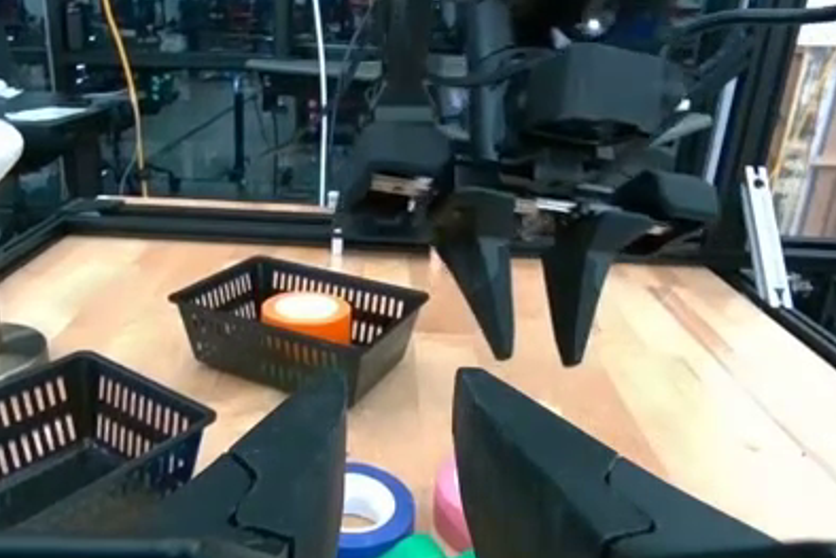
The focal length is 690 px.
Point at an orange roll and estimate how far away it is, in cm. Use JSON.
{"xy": [308, 317], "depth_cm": 48.9}
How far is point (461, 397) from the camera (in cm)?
9.7
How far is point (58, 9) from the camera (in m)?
2.76
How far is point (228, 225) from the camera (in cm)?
81.3
